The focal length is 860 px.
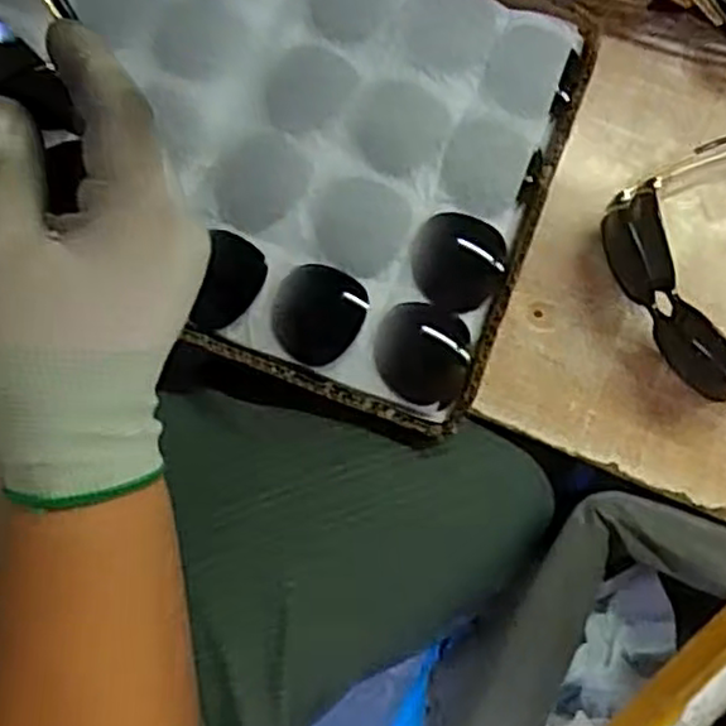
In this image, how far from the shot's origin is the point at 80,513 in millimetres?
303

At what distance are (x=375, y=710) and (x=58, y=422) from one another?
113.0 centimetres

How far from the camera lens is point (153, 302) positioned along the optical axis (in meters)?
0.297

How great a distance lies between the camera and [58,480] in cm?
30.3

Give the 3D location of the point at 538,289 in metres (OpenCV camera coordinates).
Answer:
(0.113, -0.048, 0.555)

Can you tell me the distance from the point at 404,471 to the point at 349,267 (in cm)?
12.8

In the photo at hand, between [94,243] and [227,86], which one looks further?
[227,86]

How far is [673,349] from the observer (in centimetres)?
52.5

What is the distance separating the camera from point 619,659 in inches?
22.46

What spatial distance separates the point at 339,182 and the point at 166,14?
0.516 feet

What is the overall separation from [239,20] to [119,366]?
0.333 m

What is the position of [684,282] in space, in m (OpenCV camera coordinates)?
(0.209, -0.053, 0.558)

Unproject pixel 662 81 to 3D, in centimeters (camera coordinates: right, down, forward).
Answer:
(20.2, -19.0, 57.4)

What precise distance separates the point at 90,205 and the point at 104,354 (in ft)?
0.164

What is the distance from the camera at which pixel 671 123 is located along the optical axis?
1.886 ft

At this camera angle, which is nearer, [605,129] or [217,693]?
[217,693]

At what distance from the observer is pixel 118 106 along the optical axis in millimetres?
284

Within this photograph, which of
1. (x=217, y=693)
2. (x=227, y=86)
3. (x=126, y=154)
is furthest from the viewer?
(x=227, y=86)

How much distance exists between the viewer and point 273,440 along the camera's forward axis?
1.714ft

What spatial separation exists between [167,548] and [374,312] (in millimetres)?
230

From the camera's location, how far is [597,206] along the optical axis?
56.1 cm

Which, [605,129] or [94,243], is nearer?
[94,243]

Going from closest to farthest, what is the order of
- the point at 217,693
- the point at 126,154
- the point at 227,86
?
the point at 126,154, the point at 217,693, the point at 227,86
